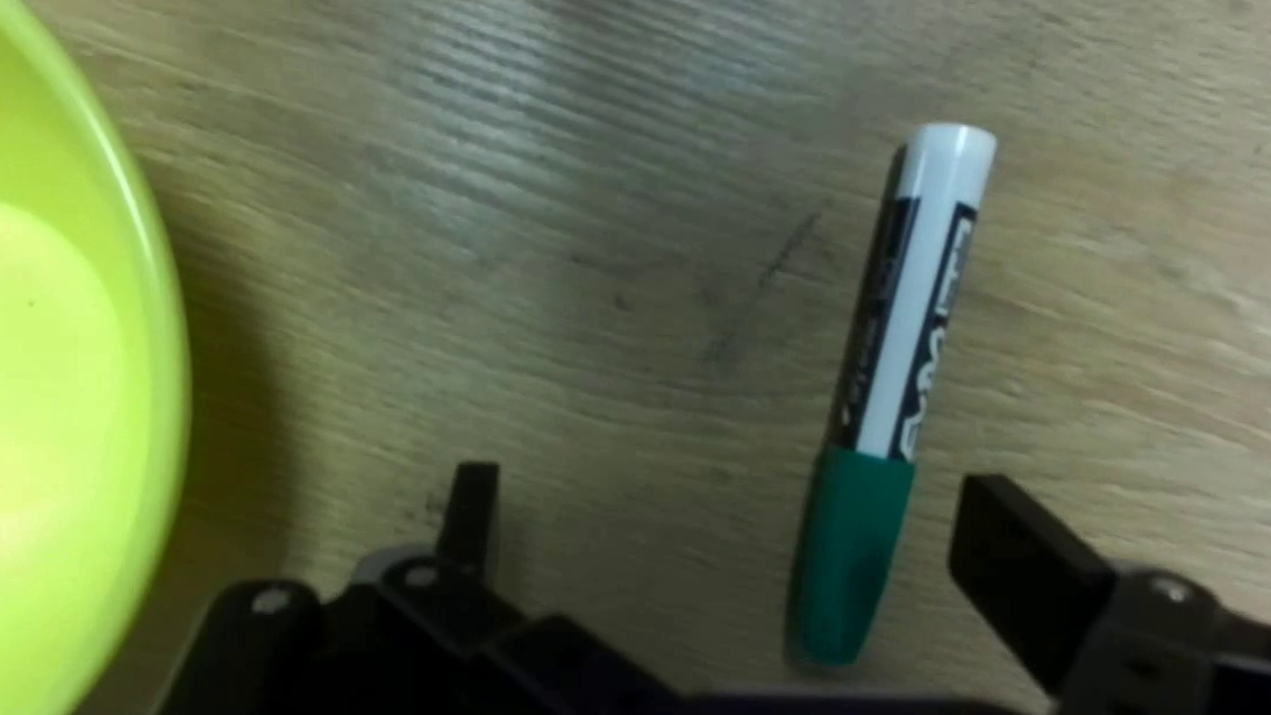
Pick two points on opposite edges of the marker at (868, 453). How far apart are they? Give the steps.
Real size ≈ 12.5 cm
Edge pixels: (816, 662), (951, 124)
Apparent size = √((951 − 816)² + (662 − 124)²) = 555 px
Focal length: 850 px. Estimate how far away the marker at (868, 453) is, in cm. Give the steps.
Distance = focal length × real size ÷ apparent size = 850 × 12.5 ÷ 555 = 19.1 cm
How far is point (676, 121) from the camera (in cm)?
20.3
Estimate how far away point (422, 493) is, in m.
0.211
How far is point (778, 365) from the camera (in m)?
0.207
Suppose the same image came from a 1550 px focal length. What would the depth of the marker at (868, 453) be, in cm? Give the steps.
Distance = focal length × real size ÷ apparent size = 1550 × 12.5 ÷ 555 = 34.9 cm
